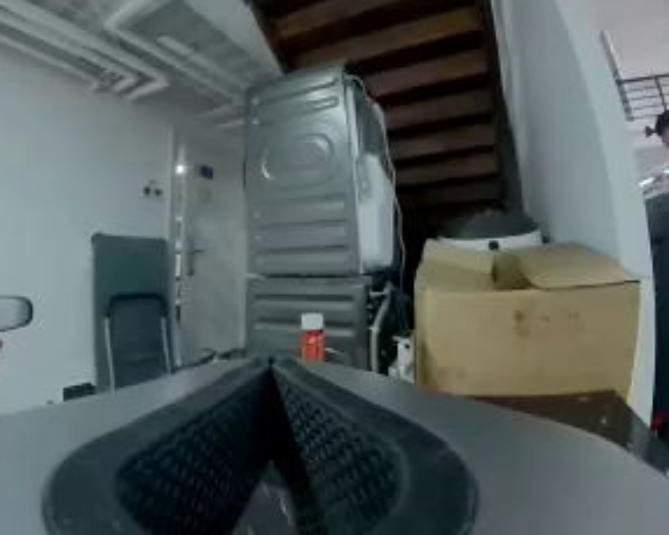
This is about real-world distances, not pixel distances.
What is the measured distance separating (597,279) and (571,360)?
0.643 ft

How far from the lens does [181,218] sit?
2720mm

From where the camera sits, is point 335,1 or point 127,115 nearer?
point 335,1

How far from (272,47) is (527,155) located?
5.775 feet

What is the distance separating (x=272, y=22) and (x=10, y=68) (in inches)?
68.18

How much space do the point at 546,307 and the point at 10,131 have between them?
2660mm

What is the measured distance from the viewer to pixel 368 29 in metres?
1.776

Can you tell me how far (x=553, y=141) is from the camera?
1.431m

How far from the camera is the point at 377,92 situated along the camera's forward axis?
6.681 feet

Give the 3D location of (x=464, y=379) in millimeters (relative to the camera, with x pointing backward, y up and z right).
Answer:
(-901, -290, 327)

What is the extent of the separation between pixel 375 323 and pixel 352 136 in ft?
2.223

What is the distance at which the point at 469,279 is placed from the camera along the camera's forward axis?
117.8 centimetres

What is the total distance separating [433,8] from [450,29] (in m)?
0.156

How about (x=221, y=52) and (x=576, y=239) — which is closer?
(x=576, y=239)

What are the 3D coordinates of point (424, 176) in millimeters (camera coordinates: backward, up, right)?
(-2636, 677, 703)

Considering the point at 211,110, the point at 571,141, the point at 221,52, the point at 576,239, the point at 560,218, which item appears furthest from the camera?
the point at 211,110

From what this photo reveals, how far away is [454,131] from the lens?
2.326 m

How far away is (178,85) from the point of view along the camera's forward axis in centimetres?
255.7

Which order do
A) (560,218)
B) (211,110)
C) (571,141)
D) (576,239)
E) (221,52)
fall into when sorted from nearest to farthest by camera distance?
(571,141) → (576,239) → (560,218) → (221,52) → (211,110)

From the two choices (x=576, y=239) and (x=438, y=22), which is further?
(x=438, y=22)

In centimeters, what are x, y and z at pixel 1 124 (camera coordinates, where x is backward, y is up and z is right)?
(-143.4, 74.3, -197.9)

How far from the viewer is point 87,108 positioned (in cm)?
194.2

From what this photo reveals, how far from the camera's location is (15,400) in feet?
5.215
